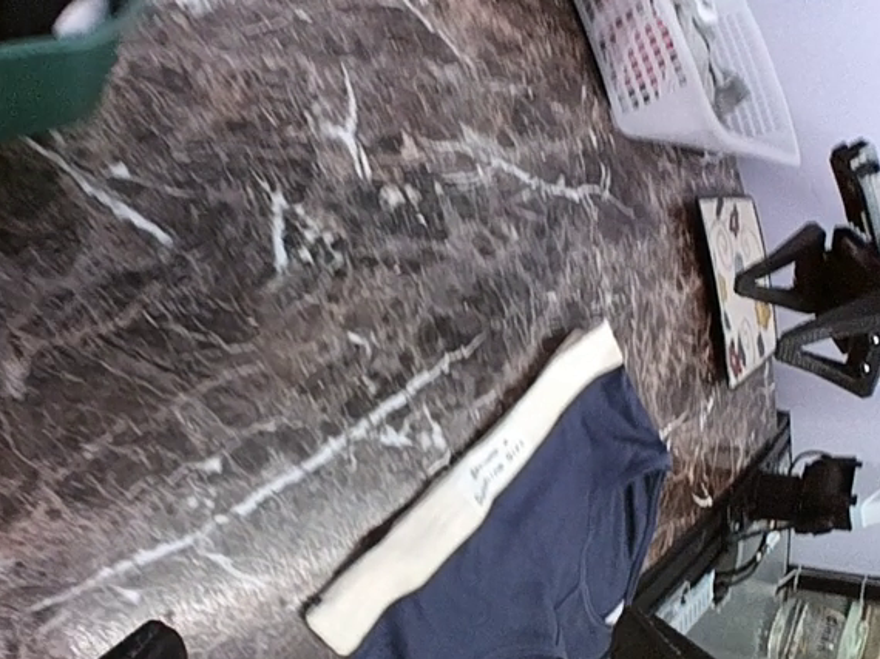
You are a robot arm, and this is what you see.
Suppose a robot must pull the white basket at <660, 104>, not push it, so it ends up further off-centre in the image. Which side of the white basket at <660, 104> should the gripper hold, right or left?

right

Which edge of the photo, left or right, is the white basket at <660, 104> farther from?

left

